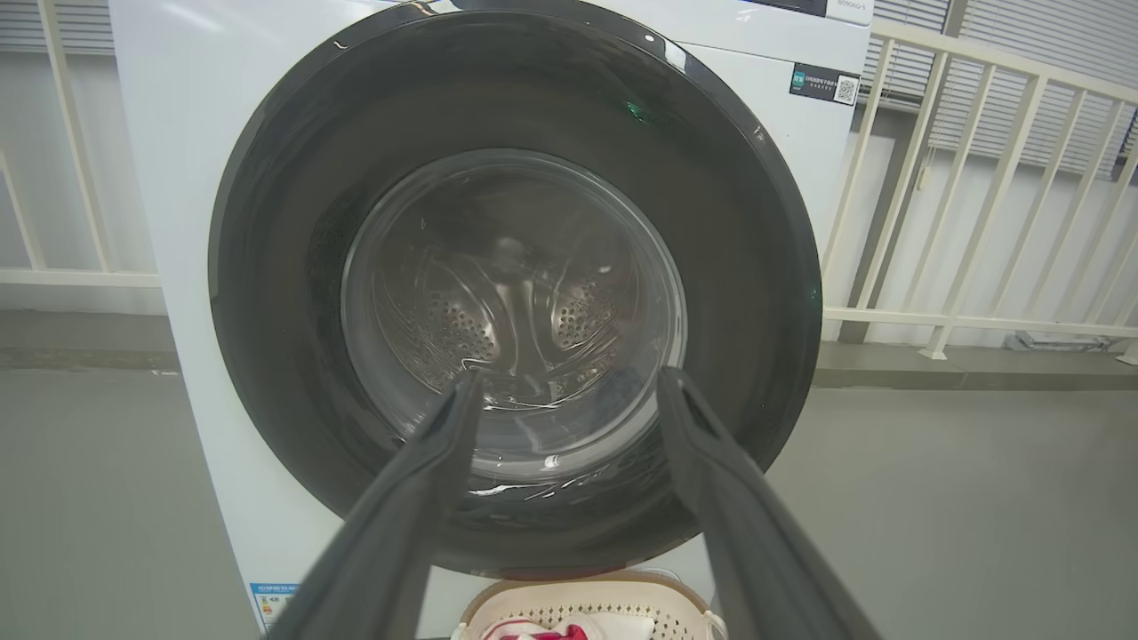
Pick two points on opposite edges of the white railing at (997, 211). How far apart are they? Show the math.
Physical size ≈ 90.0 cm
Opposite edges: (972, 327), (1032, 59)
Apparent size = √((1032 - 972)² + (327 - 59)²) = 275 px
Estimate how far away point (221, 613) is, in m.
0.584
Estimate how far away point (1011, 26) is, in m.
1.235
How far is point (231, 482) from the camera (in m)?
0.434
